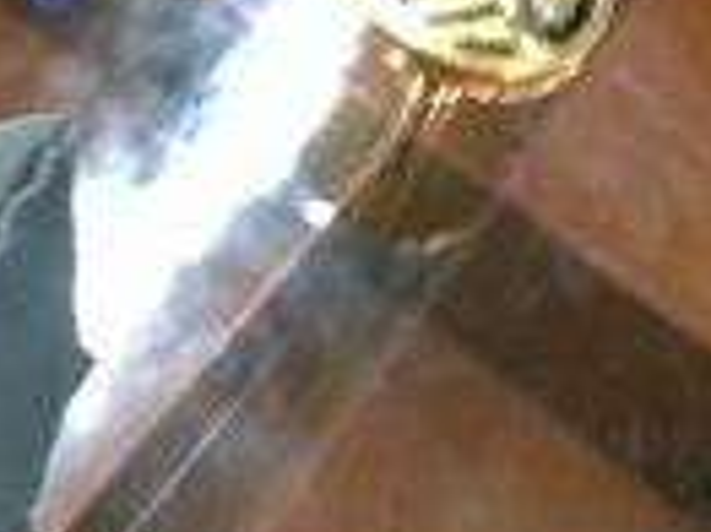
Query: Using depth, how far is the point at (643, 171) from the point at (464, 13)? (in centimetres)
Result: 11.0 cm.
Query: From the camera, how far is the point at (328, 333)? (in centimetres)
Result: 20.7 cm.
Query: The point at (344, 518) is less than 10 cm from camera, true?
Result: No.
